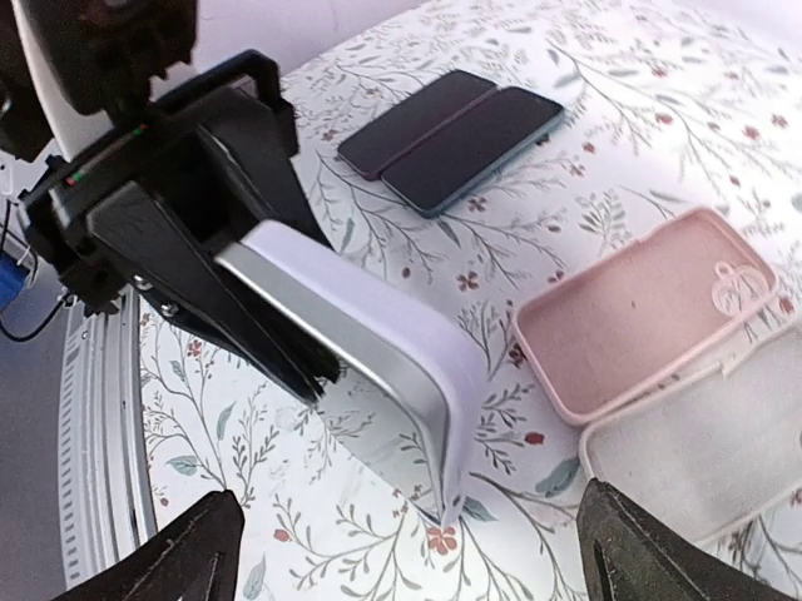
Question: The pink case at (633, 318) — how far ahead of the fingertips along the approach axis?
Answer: About 0.117 metres.

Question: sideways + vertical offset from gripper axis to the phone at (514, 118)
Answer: Right: 0.087 metres, up: 0.084 metres.

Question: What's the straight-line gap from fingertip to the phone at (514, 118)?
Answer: About 0.301 metres.

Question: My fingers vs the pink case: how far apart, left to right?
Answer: Right: 0.121 metres.

